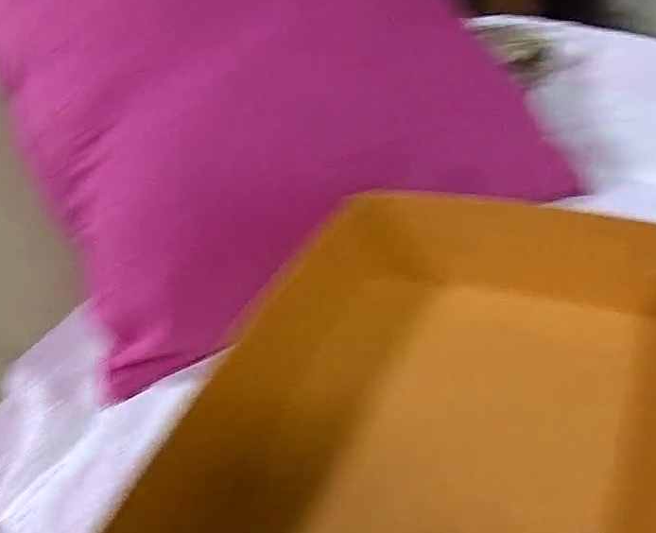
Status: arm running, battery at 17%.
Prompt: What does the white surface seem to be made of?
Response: Fabric

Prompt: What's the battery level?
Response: 17%

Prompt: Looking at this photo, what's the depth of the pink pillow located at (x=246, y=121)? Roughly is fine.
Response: 32 cm

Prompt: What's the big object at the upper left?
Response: It's a bright pink pillow.

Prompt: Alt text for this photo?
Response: A blurry close-up of an empty orange box in front of a pink pillow on white fabric.

